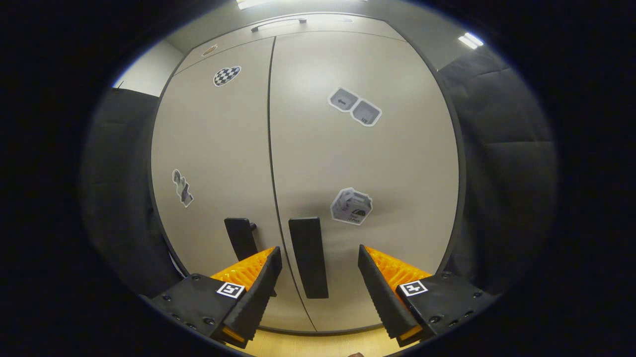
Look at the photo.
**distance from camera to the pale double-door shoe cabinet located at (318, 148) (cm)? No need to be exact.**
The pale double-door shoe cabinet located at (318, 148) lies at roughly 16 cm from the camera.

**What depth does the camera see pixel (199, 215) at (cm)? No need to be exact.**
Pixel (199, 215) appears at a camera distance of 18 cm.

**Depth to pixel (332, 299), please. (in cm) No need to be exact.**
The camera is separated from pixel (332, 299) by 19 cm.

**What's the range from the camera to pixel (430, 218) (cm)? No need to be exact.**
Pixel (430, 218) sits 17 cm from the camera.

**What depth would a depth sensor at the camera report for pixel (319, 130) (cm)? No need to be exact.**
Measured from the camera, pixel (319, 130) is 16 cm away.

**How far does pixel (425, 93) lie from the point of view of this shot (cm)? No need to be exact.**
The estimated depth of pixel (425, 93) from the camera is 15 cm.

